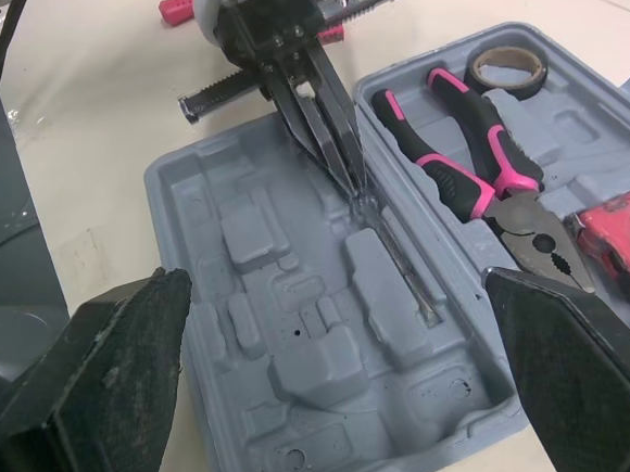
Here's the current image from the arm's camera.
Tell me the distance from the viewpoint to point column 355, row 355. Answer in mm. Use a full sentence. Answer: The camera depth at point column 355, row 355 is 172mm.
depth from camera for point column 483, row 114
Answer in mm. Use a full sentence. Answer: The z-distance from the camera to point column 483, row 114 is 230mm.
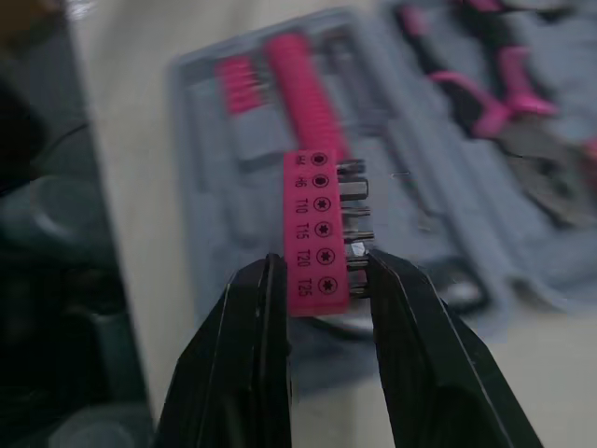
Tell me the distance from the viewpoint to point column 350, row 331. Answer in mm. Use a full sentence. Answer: The camera depth at point column 350, row 331 is 140mm.
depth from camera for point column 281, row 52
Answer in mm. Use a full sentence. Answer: The z-distance from the camera to point column 281, row 52 is 207mm.
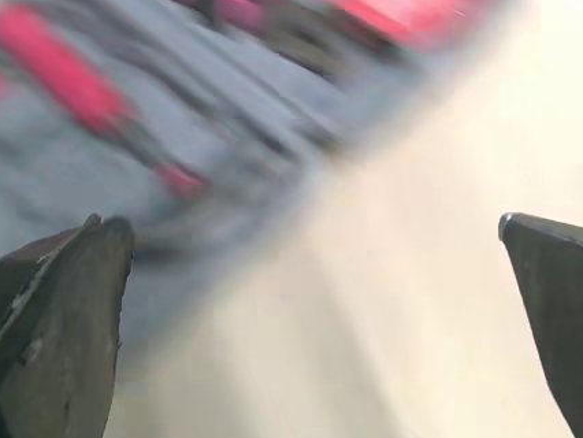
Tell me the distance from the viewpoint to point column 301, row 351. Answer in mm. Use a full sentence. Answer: The camera depth at point column 301, row 351 is 188mm.
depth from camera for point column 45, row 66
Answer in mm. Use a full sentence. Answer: The z-distance from the camera to point column 45, row 66 is 246mm.
